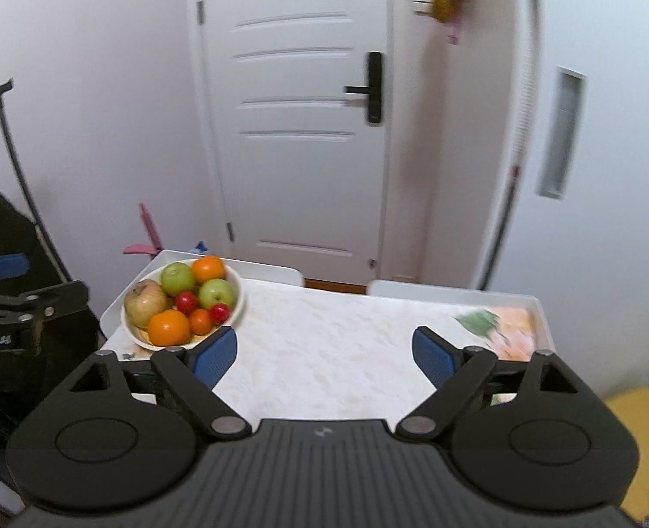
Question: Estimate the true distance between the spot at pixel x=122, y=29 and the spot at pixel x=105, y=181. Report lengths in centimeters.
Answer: 52.7 cm

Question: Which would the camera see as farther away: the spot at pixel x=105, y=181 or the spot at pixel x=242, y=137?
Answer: the spot at pixel x=242, y=137

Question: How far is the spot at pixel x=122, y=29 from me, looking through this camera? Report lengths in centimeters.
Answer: 69.1 cm

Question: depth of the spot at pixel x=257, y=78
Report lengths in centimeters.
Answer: 112.6 cm

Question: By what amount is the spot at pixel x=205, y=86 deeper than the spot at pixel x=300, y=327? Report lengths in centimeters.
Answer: 72.1 cm

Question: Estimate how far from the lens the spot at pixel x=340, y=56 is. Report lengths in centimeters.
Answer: 101.3 cm

